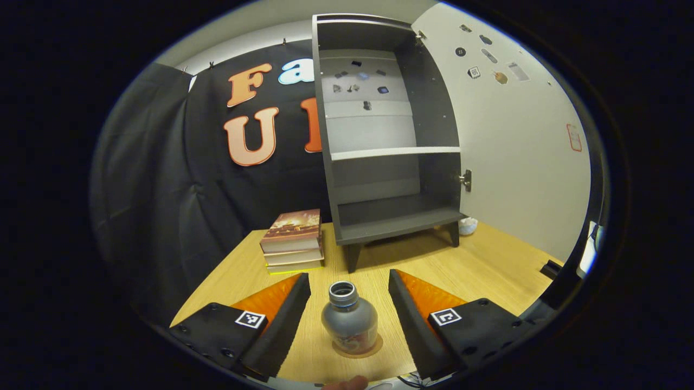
- Of point (445, 232) and point (251, 280), which sits deeper in the scene?
- point (445, 232)
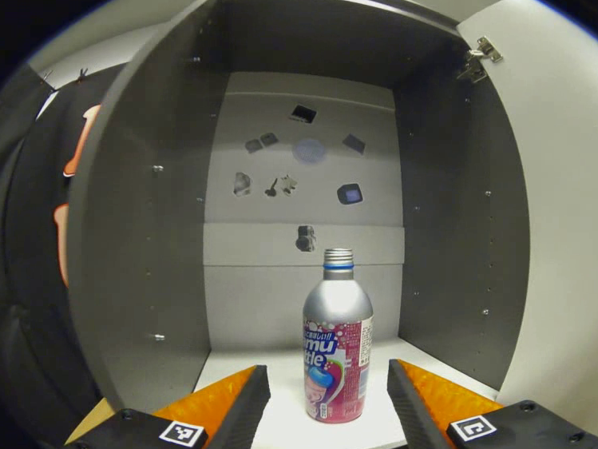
- Of point (257, 236) and point (321, 363), which sits deeper in the scene?
- point (257, 236)
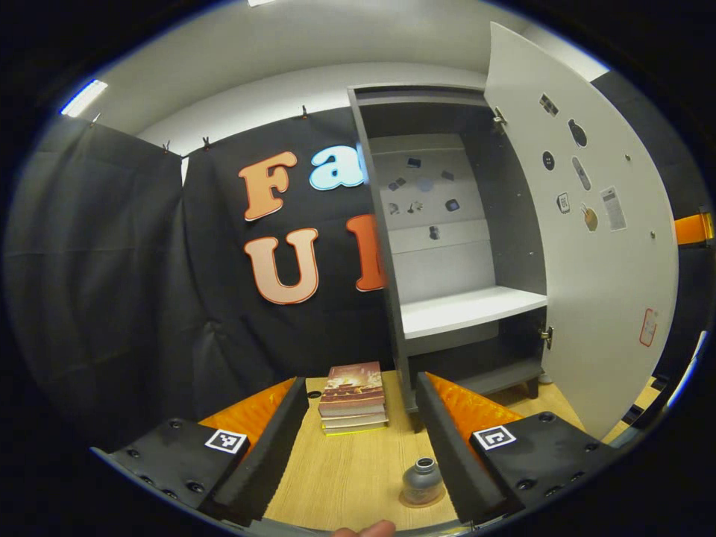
- Of point (223, 236) and point (403, 266), which sits deeper in the scene?
- point (223, 236)
